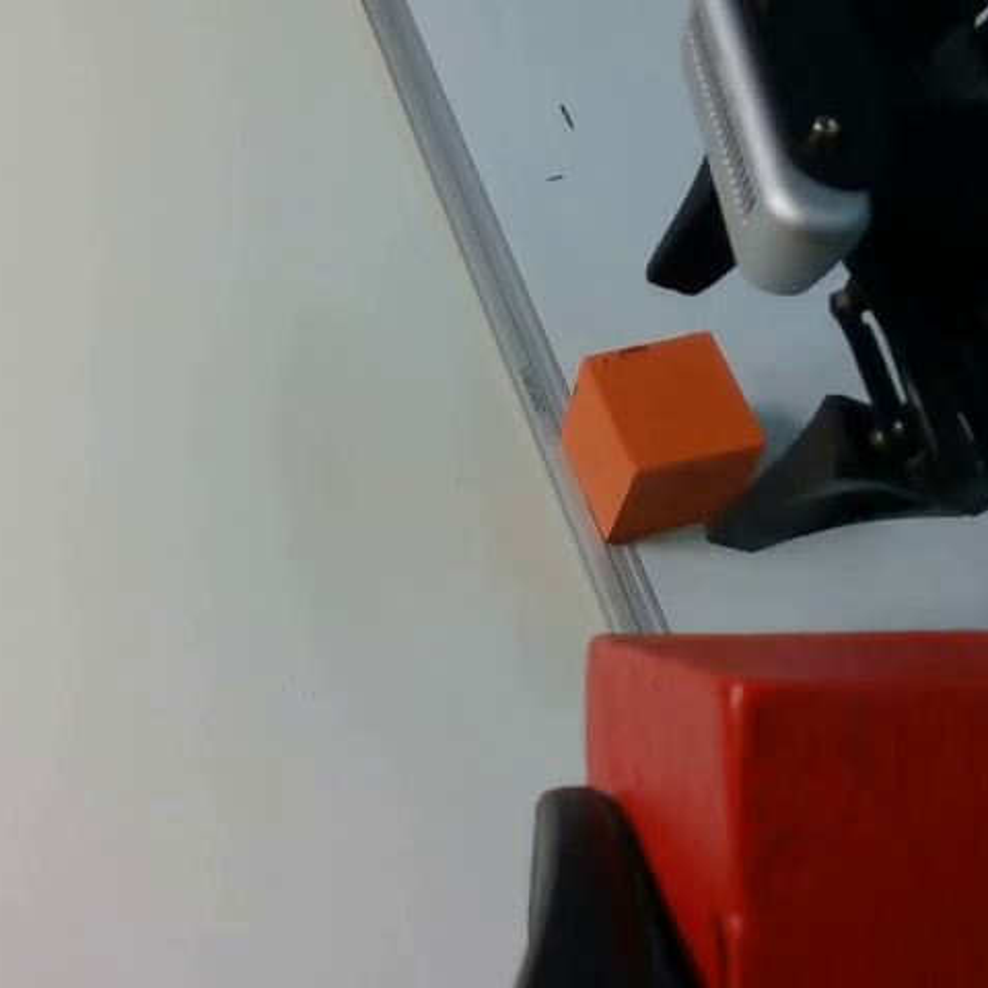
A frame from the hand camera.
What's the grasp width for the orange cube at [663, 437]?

about 2.8 in

